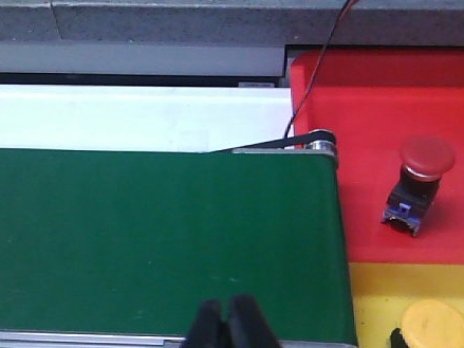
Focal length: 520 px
Query: Turning the picture 90 degrees anticlockwise into portrait, which half would hold the yellow button located at <434, 330>, the top or bottom?
Result: Top
Query: If you pan a magnifier upward starting at the photo's bottom edge, which of the yellow button located at <434, 330> or the red button located at <428, 156> does it pass over first?
Result: The yellow button
